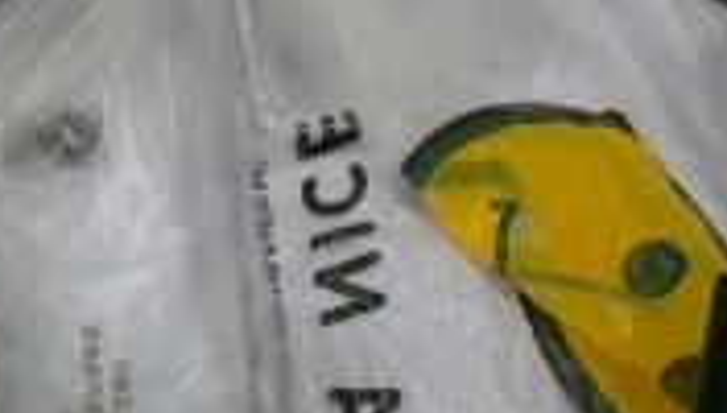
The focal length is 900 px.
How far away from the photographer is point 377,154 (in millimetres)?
197

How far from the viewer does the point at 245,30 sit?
0.668 feet

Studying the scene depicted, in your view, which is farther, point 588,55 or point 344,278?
point 588,55

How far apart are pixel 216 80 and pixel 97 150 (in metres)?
0.031

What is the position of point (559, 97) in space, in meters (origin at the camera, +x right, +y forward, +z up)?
(0.043, 0.207, 0.024)

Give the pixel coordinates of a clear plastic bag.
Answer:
(299, 212)

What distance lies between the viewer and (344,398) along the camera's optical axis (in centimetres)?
16.9

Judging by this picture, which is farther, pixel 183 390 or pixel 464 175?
pixel 464 175

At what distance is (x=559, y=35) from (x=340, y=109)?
55mm

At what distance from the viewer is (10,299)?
16.9cm

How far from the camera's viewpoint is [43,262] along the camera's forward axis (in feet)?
0.574

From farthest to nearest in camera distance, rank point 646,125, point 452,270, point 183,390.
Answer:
point 646,125 → point 452,270 → point 183,390

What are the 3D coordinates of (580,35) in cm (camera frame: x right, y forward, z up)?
(4.9, 21.7, 3.9)

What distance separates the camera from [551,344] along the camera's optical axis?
17.9cm

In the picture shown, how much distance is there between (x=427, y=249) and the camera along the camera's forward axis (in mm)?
187

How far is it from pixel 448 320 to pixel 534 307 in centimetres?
1.8

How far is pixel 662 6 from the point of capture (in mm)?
226

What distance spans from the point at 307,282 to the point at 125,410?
0.145 ft
